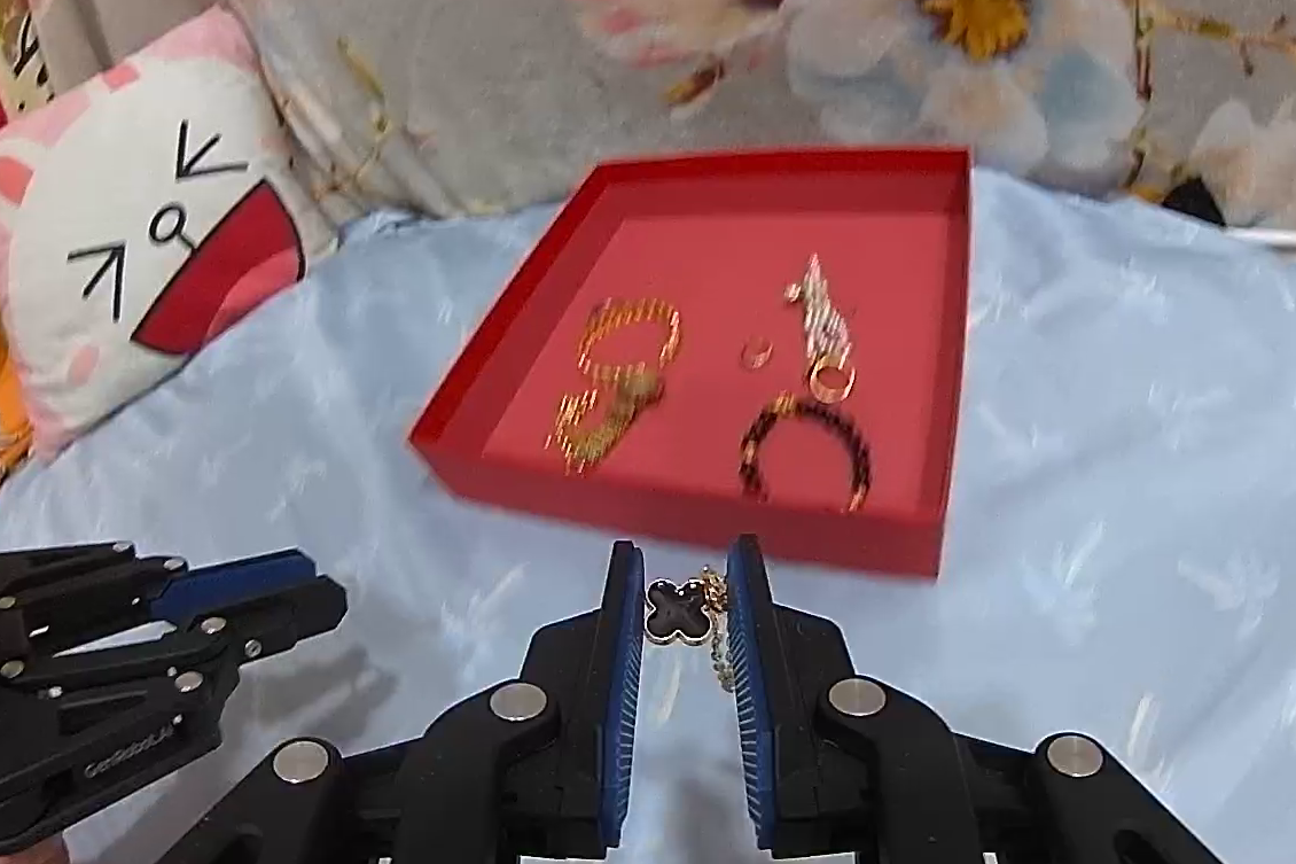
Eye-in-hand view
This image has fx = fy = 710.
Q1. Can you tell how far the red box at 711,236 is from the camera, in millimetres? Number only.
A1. 446

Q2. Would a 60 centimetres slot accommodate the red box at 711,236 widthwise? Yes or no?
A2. Yes.

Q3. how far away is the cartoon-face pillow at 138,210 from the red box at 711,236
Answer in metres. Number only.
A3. 0.497

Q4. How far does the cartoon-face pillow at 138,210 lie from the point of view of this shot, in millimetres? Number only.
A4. 467

